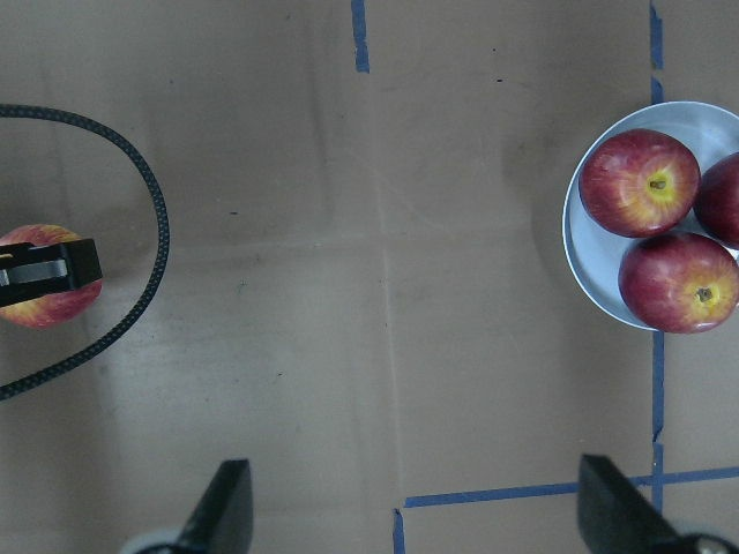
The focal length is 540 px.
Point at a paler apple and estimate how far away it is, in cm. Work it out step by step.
Location: (640, 179)
Edges: (585, 165), (693, 201)
Span in pixels = sqrt((693 - 585)**2 + (201 - 165)**2) = 114 px
Actual span ~ 7.8 cm
Depth = focal length * actual span / span in pixels = 540 * 7.8 / 114 = 36.9 cm
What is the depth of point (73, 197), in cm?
43.2
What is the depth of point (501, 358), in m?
0.459
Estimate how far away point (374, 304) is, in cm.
45.0
